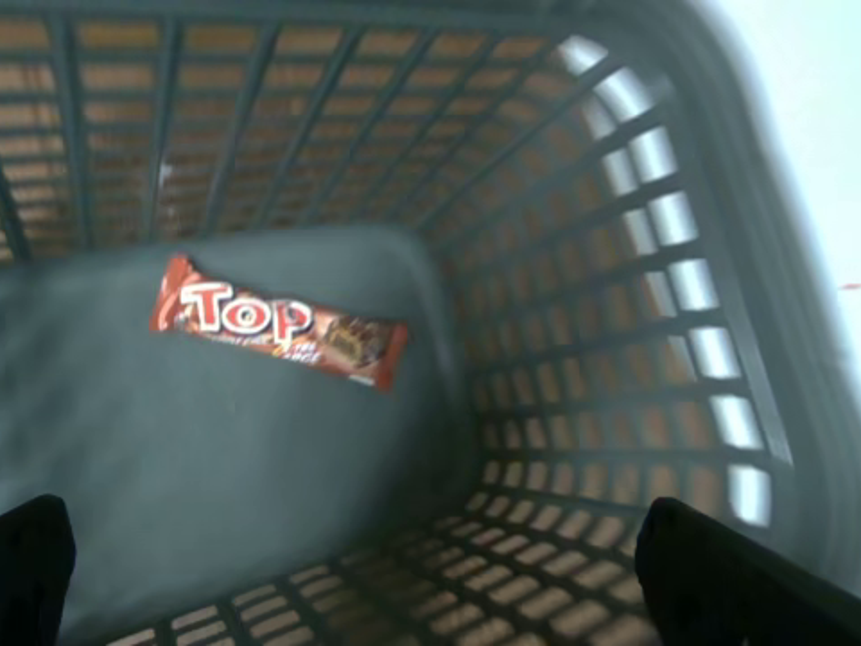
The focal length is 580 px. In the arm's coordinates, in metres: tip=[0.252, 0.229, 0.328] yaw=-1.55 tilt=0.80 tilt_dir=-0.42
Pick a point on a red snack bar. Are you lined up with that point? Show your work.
Red snack bar: at (352, 347)
Where the gripper would land if it went straight down: (153, 485)
Offset right in the picture ≈ 0.127 m
Offset up in the picture ≈ 0.097 m
Picture right, in the arm's axes = (cos(yaw), sin(yaw)) = (cos(-1.55), sin(-1.55)) = (0.021, -1.000)
Picture up, in the arm's axes = (-sin(yaw), cos(yaw)) = (1.000, 0.021)
Move = offset right * picture right + offset up * picture up = 0.127 * (0.021, -1.000) + 0.097 * (1.000, 0.021) = (0.100, -0.125) m
Goal = tip + move = (0.252, 0.229) + (0.100, -0.125) = (0.352, 0.104) m
Distance to move = sqrt(0.100^2 + (-0.125)^2) = 0.160 m
Lined up (within 0.02 m)? 0.160 >= 0.02, so no
